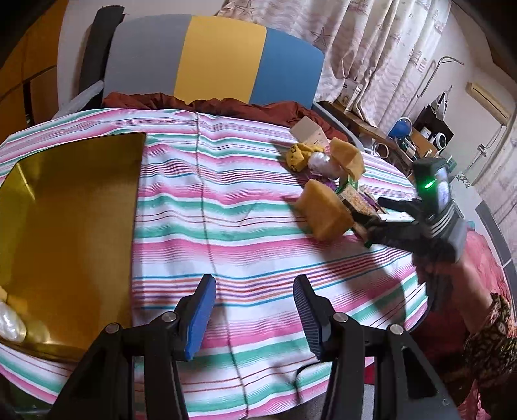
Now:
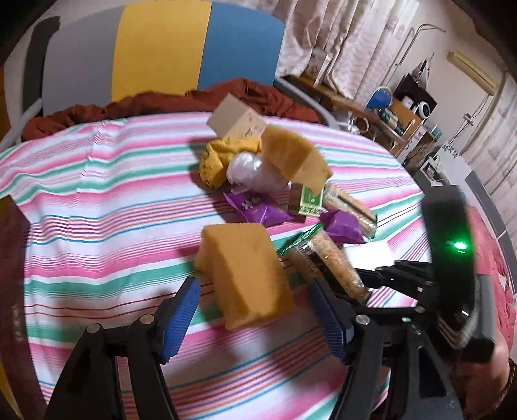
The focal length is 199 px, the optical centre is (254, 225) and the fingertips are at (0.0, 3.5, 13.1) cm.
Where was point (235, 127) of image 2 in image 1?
[310, 137]
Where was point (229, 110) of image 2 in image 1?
[306, 126]
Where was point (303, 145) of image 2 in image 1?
[353, 149]
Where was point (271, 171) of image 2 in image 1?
[333, 164]
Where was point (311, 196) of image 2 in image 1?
[353, 181]
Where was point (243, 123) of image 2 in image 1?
[315, 136]
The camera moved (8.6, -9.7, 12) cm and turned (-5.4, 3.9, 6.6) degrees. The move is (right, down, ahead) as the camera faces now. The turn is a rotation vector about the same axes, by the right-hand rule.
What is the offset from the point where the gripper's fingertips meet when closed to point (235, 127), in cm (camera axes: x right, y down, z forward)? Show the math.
Match in image 1: (310, 137)
Lens distortion: too large to triangulate
Depth by eye ≈ 21.2 cm
Right of the camera ≈ -2.2 cm
Down from the camera ≈ -11.5 cm
Offset = (right, down, depth) − fingertips = (-2.2, -11.5, 21.2) − (0.0, 3.5, 13.1) = (-2.2, -15.0, 8.1) cm
Is that point where the fingertips would close? no
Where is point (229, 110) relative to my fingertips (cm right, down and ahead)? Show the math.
Match in image 1: (306, 126)
Lens distortion: too large to triangulate
Depth by eye ≈ 21.4 cm
Right of the camera ≈ -3.1 cm
Down from the camera ≈ -14.1 cm
Offset = (right, down, depth) − fingertips = (-3.1, -14.1, 21.4) − (0.0, 3.5, 13.1) = (-3.1, -17.6, 8.3) cm
Is that point where the fingertips would close? no
